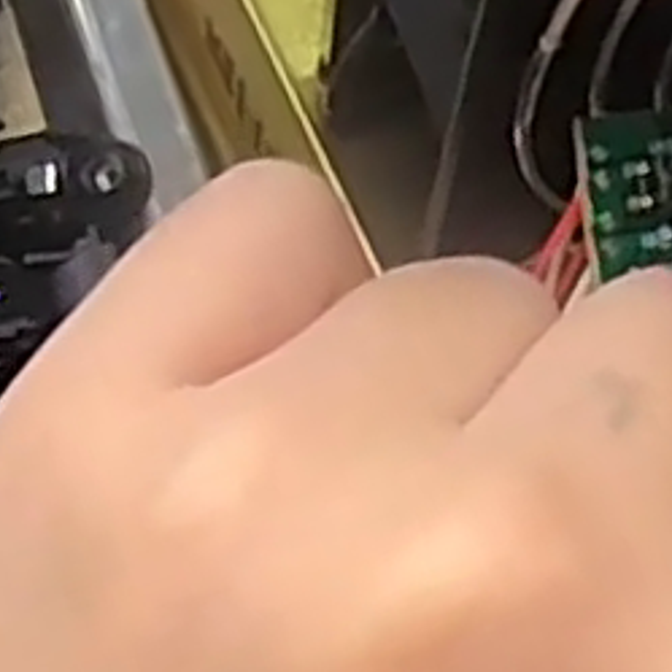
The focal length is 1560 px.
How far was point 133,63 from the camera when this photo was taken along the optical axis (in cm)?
24.4

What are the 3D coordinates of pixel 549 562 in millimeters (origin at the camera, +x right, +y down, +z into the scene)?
(13, 14, 95)

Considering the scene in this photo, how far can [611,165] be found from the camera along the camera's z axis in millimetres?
150

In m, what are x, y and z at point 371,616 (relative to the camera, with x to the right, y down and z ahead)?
(0.002, 0.017, 0.095)

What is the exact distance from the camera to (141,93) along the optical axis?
0.795 ft

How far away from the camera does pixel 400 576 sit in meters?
0.095

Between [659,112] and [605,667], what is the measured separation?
0.073 meters

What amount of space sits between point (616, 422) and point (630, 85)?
51 millimetres

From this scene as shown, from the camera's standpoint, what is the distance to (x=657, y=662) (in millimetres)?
94

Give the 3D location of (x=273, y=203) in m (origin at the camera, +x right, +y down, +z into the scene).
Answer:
(-0.005, -0.011, 0.134)

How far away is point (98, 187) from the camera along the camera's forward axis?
23.2cm

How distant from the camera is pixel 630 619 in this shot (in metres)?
0.095

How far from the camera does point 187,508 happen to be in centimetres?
10.4

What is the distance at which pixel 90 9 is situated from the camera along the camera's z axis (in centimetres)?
24.8
